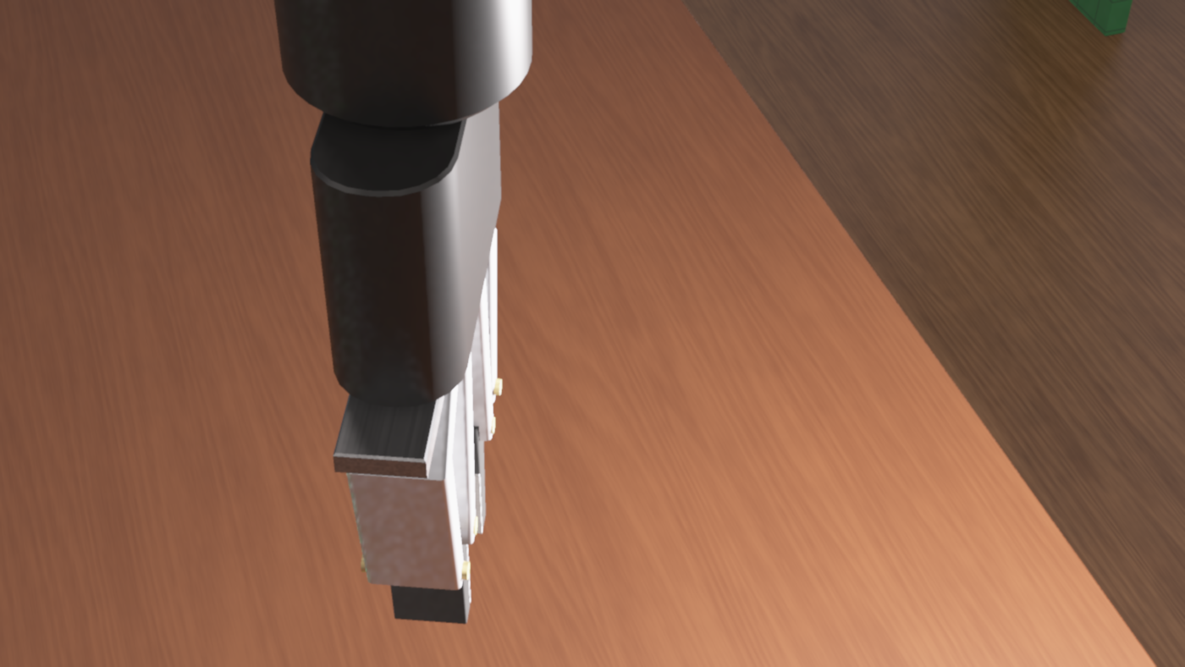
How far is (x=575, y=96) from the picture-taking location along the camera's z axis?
132.0 centimetres

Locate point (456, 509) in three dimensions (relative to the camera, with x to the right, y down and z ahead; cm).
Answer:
(-3.2, 4.2, 43.8)

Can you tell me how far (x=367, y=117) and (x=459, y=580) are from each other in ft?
0.436

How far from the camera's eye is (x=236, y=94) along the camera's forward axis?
4.321 feet

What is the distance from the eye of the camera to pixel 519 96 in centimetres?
131.9

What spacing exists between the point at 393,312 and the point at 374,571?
94mm

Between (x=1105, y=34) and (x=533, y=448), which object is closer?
(x=533, y=448)

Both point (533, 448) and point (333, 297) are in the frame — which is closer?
point (333, 297)

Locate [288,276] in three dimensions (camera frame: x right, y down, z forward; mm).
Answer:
(-193, -36, 1167)

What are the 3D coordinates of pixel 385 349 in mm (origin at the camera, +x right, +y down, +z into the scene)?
(-44, 3, 393)

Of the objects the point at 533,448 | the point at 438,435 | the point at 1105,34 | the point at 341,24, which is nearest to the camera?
the point at 341,24

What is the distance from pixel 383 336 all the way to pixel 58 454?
2.330 feet

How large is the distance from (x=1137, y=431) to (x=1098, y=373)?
0.100 metres

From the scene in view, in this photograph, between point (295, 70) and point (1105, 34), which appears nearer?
point (295, 70)

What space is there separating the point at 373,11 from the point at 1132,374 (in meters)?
1.957

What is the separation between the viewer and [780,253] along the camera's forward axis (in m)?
1.190

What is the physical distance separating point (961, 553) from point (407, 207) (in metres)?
0.690

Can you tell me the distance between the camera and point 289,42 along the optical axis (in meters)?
0.376

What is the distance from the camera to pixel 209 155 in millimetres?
1262

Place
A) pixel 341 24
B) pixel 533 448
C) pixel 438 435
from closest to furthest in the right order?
pixel 341 24 → pixel 438 435 → pixel 533 448

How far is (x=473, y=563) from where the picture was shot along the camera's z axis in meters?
0.990

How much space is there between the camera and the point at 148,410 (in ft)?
3.526

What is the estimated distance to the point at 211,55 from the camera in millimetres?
1354
